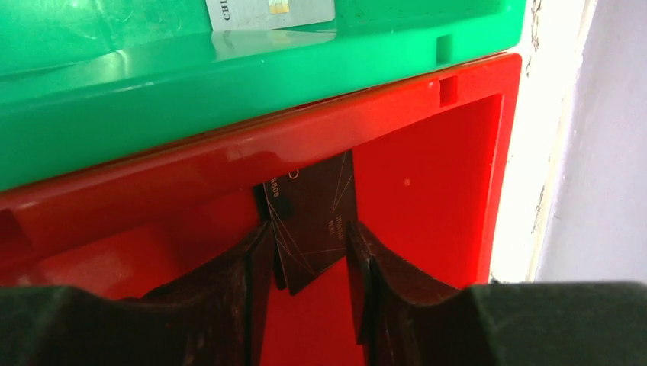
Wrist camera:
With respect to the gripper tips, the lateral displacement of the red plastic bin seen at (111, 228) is 3 cm to the left.
